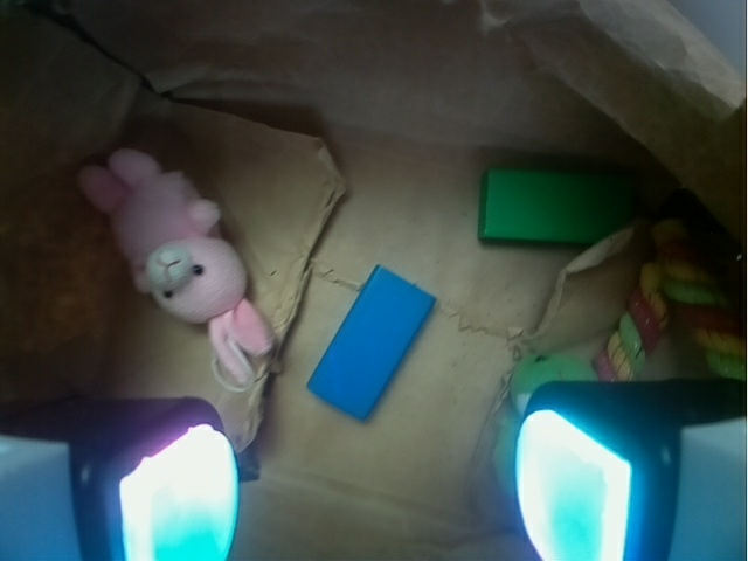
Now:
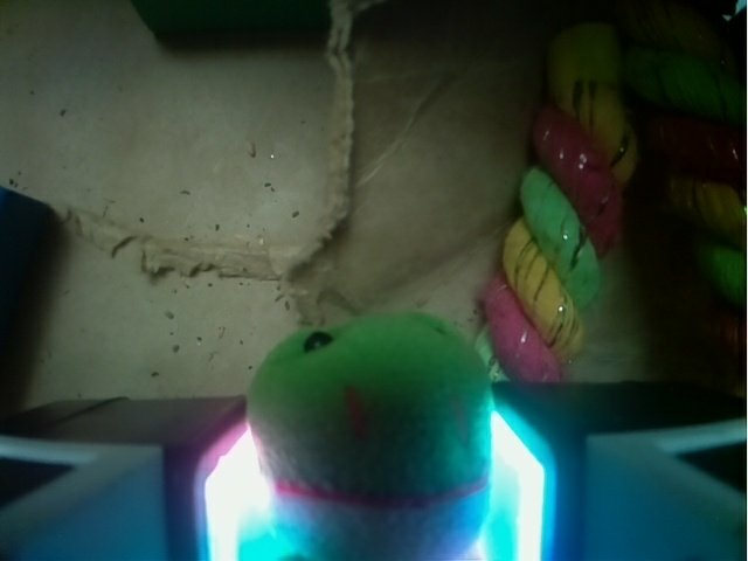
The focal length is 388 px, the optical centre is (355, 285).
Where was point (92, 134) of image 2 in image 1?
[442, 271]
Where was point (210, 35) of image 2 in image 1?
[490, 243]
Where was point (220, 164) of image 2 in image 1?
[484, 290]
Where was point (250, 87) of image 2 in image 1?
[501, 265]
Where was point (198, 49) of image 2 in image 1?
[484, 248]
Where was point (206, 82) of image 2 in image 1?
[485, 260]
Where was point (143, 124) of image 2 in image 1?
[460, 271]
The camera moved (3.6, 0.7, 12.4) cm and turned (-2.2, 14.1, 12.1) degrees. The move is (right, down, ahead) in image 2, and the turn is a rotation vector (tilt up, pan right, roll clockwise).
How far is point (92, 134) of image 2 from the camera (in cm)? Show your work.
Same point in image 1: (442, 271)
Lens distortion: too large to triangulate
Depth by eye ≈ 5.9 cm
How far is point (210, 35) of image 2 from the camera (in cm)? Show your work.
Same point in image 1: (490, 243)
Lens distortion: too large to triangulate
Depth by eye ≈ 6.1 cm
